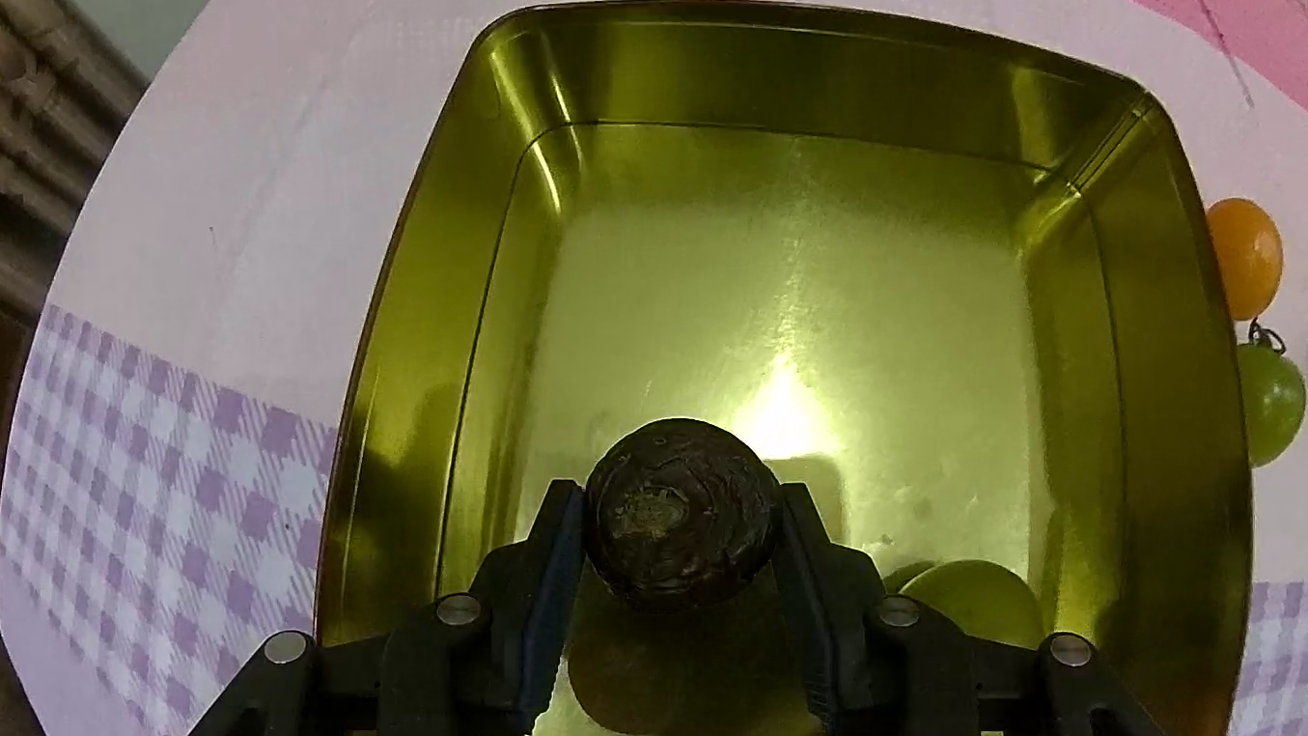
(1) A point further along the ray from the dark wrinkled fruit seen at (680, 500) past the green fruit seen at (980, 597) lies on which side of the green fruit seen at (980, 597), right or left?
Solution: right
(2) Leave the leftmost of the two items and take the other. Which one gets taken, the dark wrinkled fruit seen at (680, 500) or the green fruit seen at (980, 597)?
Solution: the green fruit
